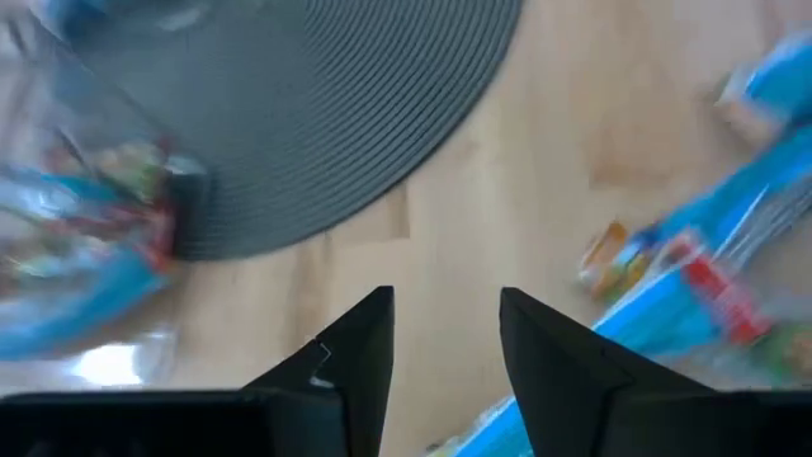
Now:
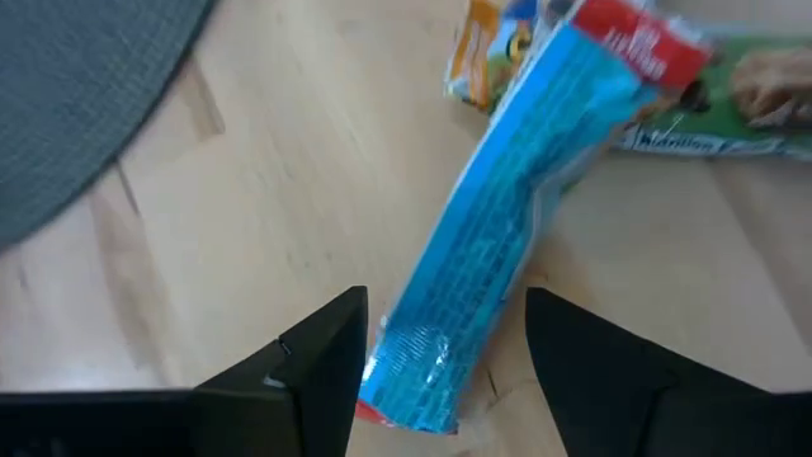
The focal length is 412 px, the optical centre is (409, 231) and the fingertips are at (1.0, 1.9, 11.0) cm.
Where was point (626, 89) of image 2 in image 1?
[703, 329]
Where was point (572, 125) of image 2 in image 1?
[664, 337]
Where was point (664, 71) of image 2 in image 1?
[732, 328]
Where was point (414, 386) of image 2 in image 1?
out of view
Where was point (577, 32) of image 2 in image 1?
[679, 283]
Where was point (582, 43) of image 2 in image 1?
[680, 292]
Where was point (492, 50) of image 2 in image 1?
[616, 259]
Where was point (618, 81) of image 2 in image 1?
[698, 323]
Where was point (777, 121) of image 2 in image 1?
out of view
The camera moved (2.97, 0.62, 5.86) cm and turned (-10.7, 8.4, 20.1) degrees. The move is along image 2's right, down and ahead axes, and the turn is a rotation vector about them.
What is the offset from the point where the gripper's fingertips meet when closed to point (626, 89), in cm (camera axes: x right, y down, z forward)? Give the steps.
Match in image 1: (703, 329)
Lens distortion: small
Without the rotation = (703, 329) rotated by (10.7, -8.4, -20.1) degrees = (621, 160)
Parallax in y = 160 - 89 = 71 px
Pixels from centre = 160 - 231 = -71 px
Depth = (focal length · move down - pixels from centre · move ahead) / parallax = (412 · 0.62 - (-71) · 5.86) / 71 = (255.44 - (-416.06)) / 71 = 671.5 / 71 = 9.5 cm
Right of the camera = (x - centre x) · depth / focal length = (626 - 409) · 9.5 / 412 = 5.0 cm
Down from the camera = (y - centre y) · depth / focal length = (89 - 231) · 9.5 / 412 = -3.3 cm
From the fingertips = (right, down, depth) - fingertips = (5.0, -3.3, 9.5) - (1.0, 1.9, 11.0) = (4.0, -5.2, -1.5) cm
Between the fingers? no
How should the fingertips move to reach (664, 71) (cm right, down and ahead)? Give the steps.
Match in image 1: (732, 328)
Lens distortion: small
Without the rotation = (732, 328) rotated by (10.7, -8.4, -20.1) degrees = (644, 151)
Parallax in y = 151 - 71 = 80 px
Pixels from centre = 151 - 231 = -80 px
Depth = (focal length · move down - pixels from centre · move ahead) / parallax = (412 · 0.62 - (-80) · 5.86) / 80 = (255.44 - (-468.8)) / 80 = 724.24 / 80 = 9.1 cm
Right of the camera = (x - centre x) · depth / focal length = (664 - 409) · 9.1 / 412 = 5.6 cm
Down from the camera = (y - centre y) · depth / focal length = (71 - 231) · 9.1 / 412 = -3.5 cm
From the fingertips = (right, down, depth) - fingertips = (5.6, -3.5, 9.1) - (1.0, 1.9, 11.0) = (4.6, -5.4, -1.9) cm
Between the fingers? no
